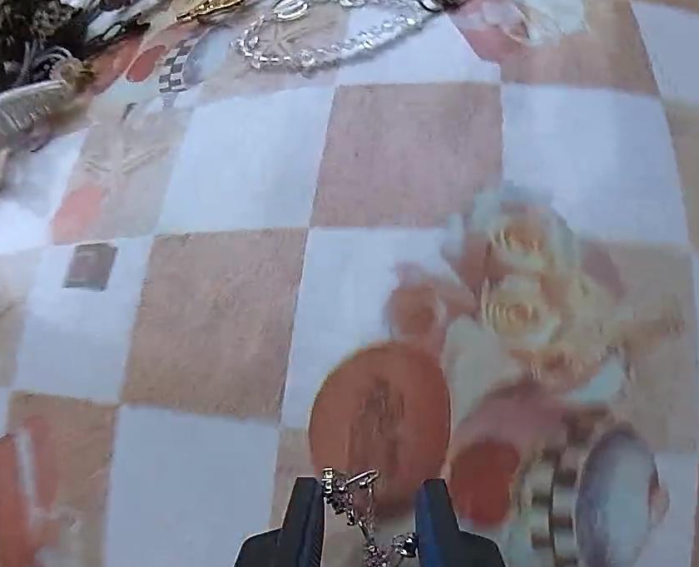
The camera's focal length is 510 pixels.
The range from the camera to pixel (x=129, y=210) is 200 mm.
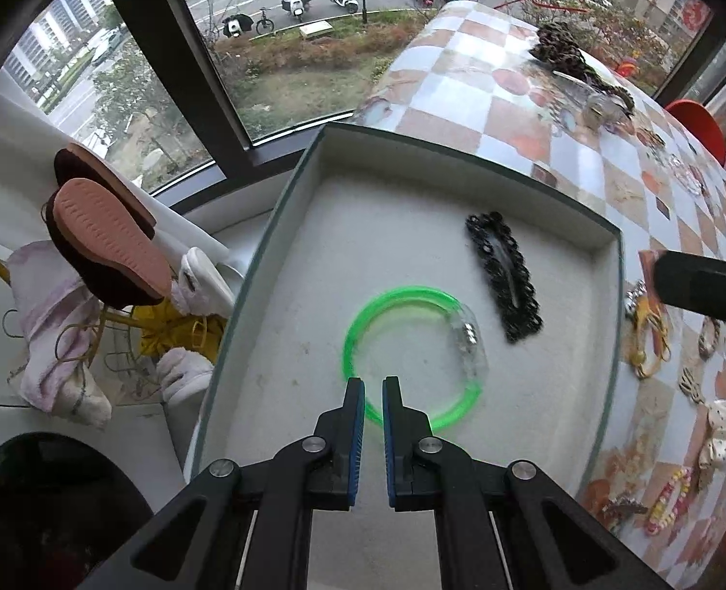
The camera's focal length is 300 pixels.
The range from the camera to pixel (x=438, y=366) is 159 mm.
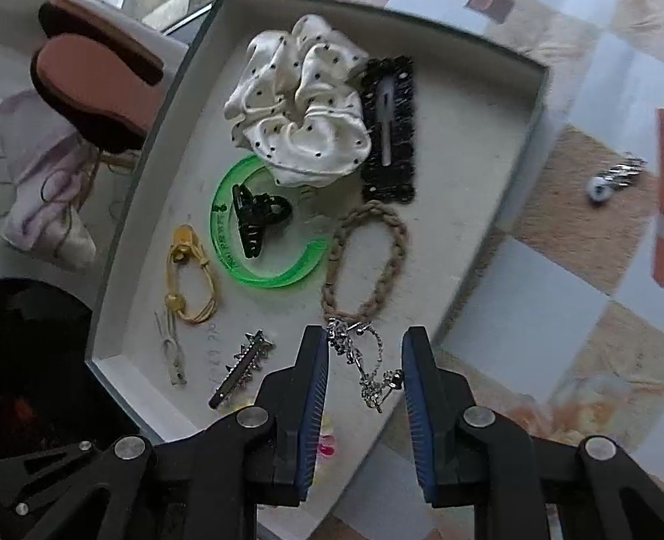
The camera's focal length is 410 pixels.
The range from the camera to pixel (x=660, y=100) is 149 mm.
